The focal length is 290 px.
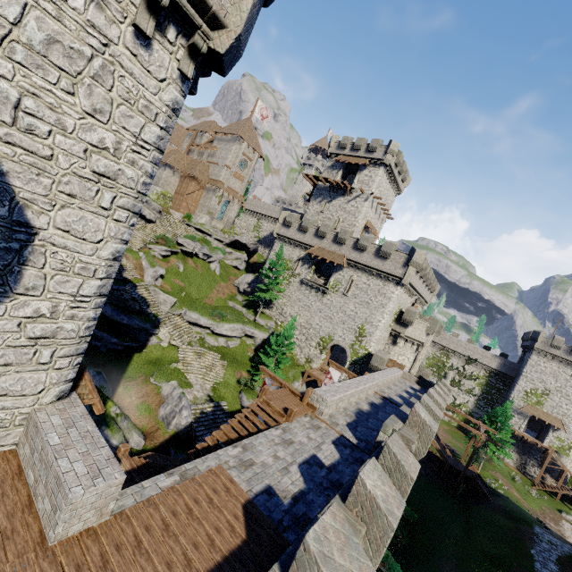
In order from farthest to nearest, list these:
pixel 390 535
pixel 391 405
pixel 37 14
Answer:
pixel 391 405 → pixel 390 535 → pixel 37 14

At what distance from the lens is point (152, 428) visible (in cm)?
2147

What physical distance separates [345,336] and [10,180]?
110 feet

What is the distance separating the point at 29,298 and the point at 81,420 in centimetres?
307

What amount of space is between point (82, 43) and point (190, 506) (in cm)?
967

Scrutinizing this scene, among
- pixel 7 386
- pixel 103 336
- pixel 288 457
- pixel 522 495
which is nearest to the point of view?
pixel 7 386

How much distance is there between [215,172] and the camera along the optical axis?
48750 mm

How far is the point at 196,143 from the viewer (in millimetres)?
53219

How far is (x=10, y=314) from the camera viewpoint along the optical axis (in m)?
5.47

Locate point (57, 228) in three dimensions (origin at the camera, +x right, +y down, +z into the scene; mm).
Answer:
(-4419, -1116, 5535)

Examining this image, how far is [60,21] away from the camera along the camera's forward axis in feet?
15.0

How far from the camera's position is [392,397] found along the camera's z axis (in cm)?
2323

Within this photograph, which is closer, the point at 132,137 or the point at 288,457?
the point at 132,137

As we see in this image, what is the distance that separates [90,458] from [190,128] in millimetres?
60941

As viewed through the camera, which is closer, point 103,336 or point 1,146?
point 1,146

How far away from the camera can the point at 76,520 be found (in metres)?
5.25

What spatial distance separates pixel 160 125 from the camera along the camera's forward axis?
6266 millimetres

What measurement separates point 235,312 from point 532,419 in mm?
53875

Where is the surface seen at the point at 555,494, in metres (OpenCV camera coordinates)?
(41.63, 32.24, 44.19)

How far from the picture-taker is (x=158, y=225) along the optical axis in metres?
39.4

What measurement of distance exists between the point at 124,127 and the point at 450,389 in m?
33.9

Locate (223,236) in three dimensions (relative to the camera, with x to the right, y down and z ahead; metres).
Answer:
(-10.76, -8.60, 49.56)

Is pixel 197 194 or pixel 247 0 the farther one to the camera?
pixel 197 194
